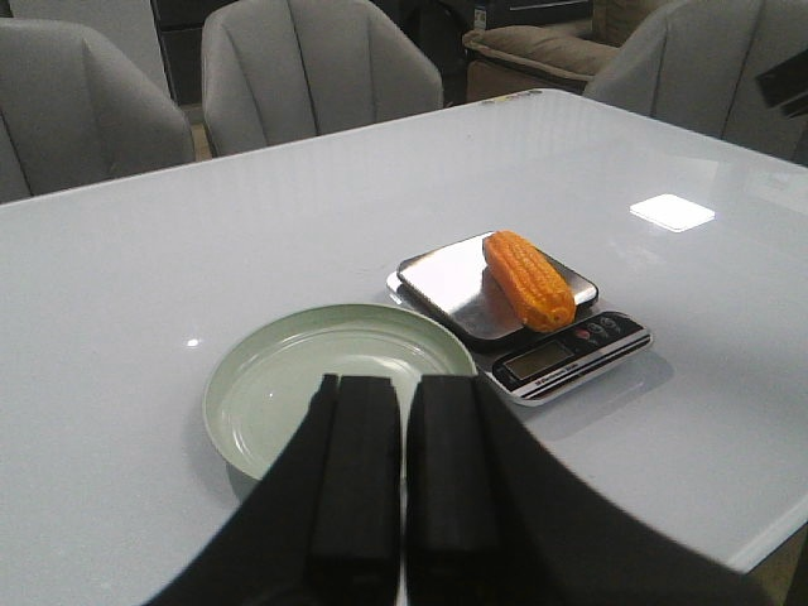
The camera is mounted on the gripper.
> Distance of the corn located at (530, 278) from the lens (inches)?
18.8 in
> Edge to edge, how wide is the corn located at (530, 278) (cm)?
4.3 cm
